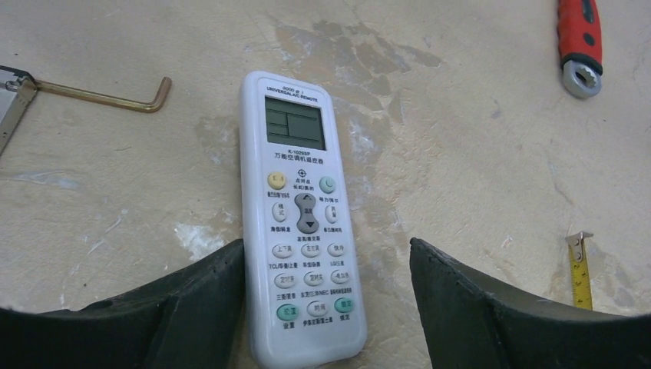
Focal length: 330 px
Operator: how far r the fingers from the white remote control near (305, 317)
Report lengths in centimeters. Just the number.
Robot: 3.1
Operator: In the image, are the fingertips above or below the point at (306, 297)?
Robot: above
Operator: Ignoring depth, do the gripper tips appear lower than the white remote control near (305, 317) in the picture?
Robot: no
